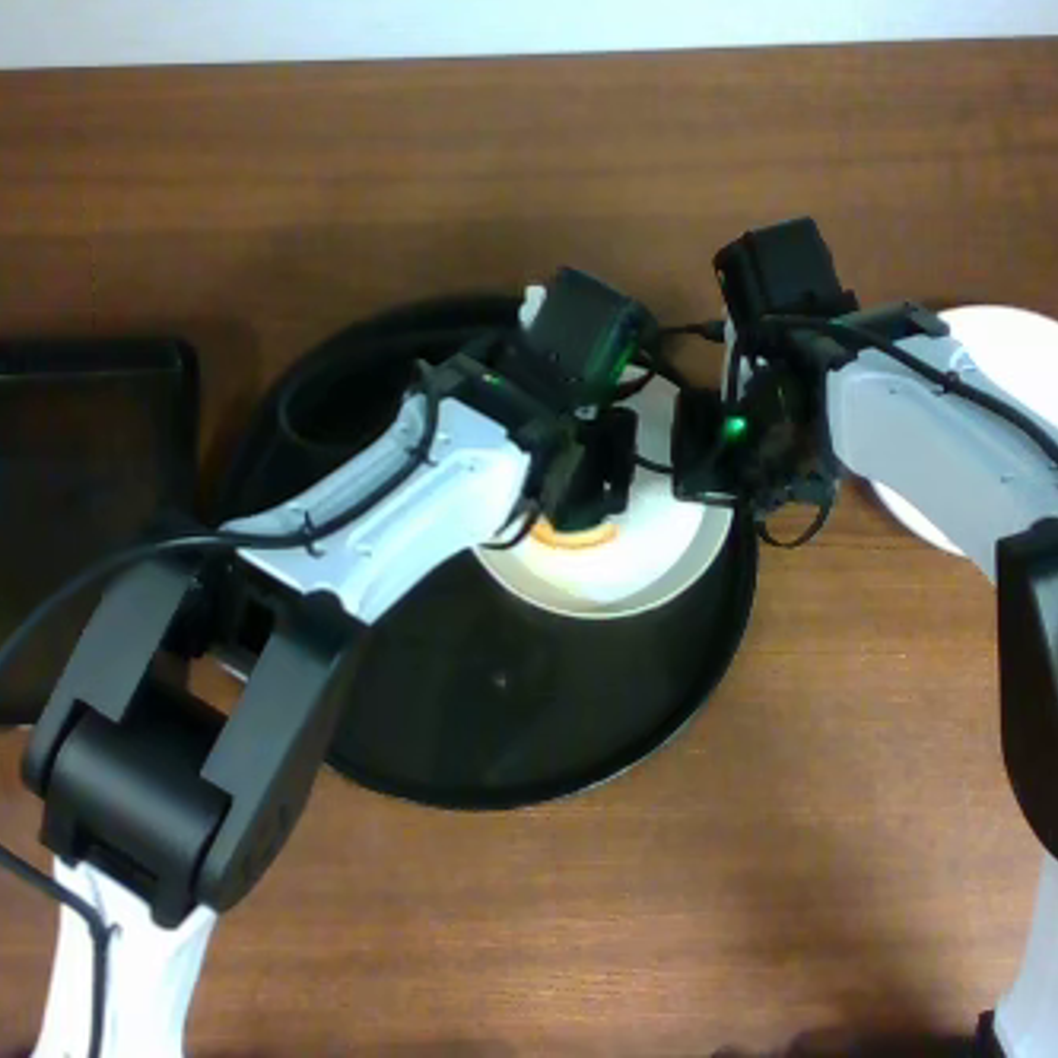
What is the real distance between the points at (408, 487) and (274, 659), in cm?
12.1
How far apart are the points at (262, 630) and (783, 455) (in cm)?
36.3
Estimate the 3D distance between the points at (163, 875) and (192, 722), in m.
0.056
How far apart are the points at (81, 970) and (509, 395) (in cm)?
31.8
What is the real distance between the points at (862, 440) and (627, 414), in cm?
21.7
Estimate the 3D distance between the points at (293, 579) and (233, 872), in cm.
10.7
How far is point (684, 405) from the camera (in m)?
0.871
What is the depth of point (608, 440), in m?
0.870
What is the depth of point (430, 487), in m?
0.617
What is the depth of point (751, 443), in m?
0.825
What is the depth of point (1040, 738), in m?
0.527
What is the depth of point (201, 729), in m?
0.536
